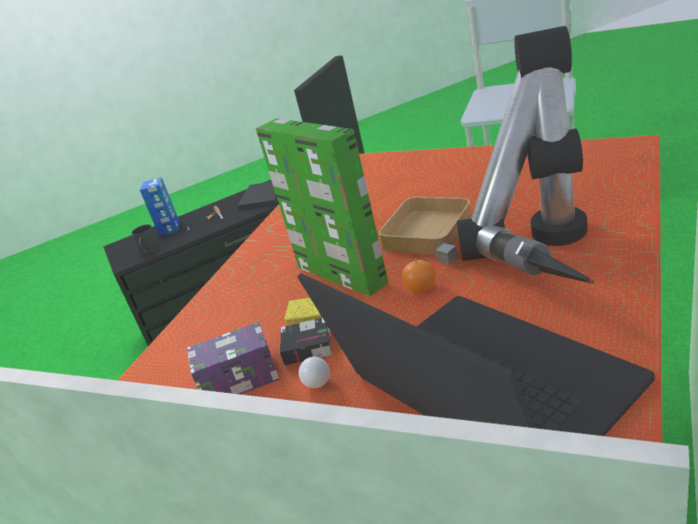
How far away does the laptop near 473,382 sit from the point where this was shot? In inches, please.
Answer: 28.5
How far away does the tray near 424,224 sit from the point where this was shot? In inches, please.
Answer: 55.7
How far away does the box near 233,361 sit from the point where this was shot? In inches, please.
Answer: 40.9
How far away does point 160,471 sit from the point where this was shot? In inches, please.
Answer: 27.8
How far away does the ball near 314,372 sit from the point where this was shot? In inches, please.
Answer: 39.9
